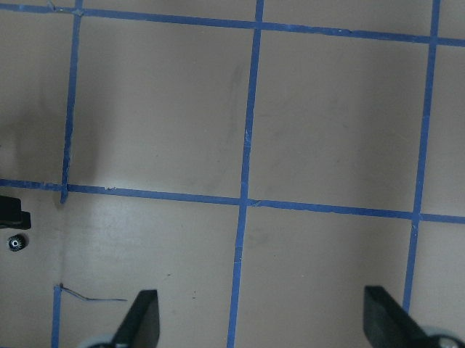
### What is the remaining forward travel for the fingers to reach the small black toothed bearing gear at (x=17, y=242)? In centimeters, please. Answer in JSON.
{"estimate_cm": 29.1}

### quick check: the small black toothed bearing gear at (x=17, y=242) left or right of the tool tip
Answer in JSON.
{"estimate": "left"}

